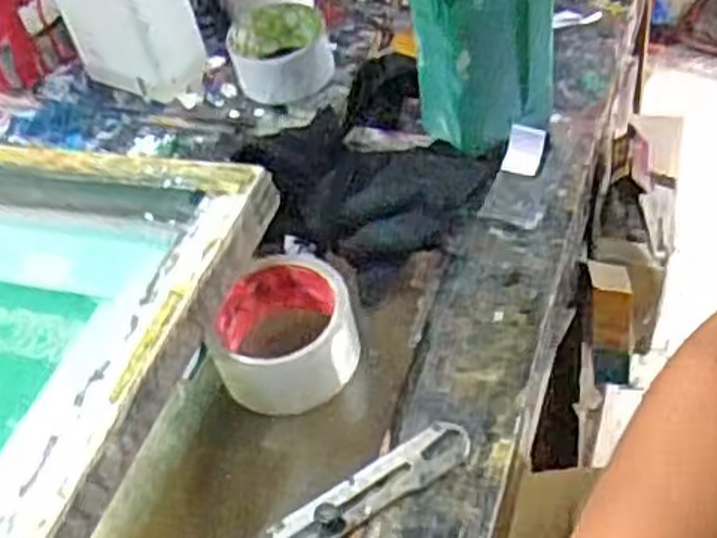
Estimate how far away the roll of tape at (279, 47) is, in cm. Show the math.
Opposite edges: (228, 54), (333, 54)
True size ≈ 8.9 cm
Apparent size = 333 - 228 = 105 px
Focal length ≈ 930 px
Depth = focal length * true size / apparent size = 930 * 8.9 / 105 = 78.8 cm
